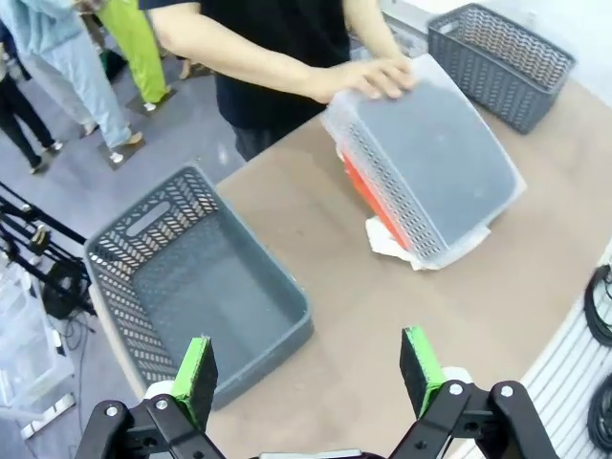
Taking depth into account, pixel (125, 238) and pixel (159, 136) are 1771mm apart.
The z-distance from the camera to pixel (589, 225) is 479mm.
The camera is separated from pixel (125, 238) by 498mm.
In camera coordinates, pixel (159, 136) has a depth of 2025mm.
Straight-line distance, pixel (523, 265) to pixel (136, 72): 2440mm.
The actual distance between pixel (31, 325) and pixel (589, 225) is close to 2306mm.
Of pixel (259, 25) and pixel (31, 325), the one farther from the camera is pixel (31, 325).
